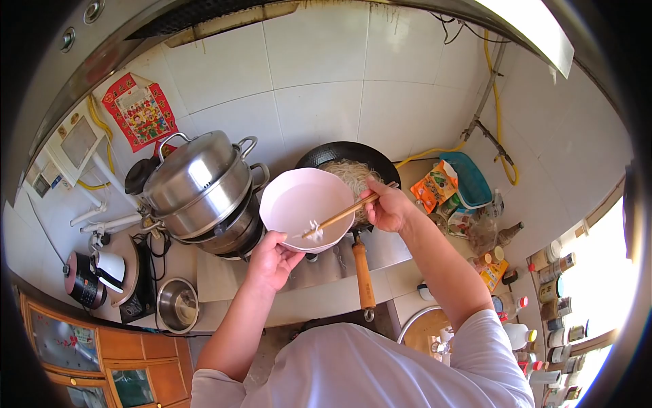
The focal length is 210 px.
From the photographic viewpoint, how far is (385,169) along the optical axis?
62.2cm

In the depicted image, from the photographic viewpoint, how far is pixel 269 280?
35.0cm

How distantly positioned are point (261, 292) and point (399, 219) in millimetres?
291

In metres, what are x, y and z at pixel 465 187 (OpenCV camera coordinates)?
(0.779, -0.135, 0.920)

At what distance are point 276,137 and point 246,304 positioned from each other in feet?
1.943

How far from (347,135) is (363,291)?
60.1cm

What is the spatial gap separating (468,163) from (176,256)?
146.5 cm

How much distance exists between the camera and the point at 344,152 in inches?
27.61

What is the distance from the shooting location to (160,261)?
731 millimetres

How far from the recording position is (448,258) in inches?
12.35

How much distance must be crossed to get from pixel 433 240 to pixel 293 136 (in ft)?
1.984

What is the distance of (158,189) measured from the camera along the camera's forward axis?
0.343 meters

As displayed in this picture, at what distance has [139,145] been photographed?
0.554 metres

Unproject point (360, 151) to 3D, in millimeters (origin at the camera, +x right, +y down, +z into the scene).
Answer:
(135, -206, 678)

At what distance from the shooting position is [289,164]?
841 millimetres

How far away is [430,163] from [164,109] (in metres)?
1.212

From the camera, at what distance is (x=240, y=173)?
1.499 ft

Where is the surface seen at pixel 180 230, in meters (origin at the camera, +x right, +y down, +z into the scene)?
(-0.329, 0.043, 0.408)
